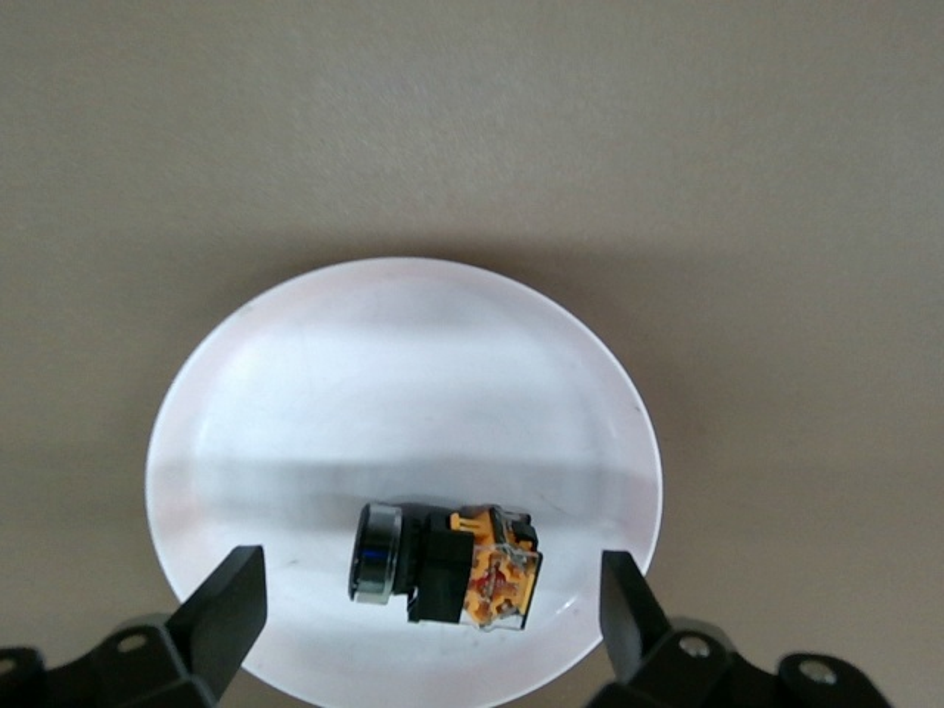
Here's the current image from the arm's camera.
[request] Please give the three-axis offset from the jaws to the plate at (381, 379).
1. 0.024 m left / 0.045 m up / 0.054 m forward 2. 0.024 m right / 0.045 m down / 0.054 m forward 3. 0.024 m left / 0.045 m down / 0.054 m forward 4. 0.024 m right / 0.045 m up / 0.054 m forward
[reply] 1
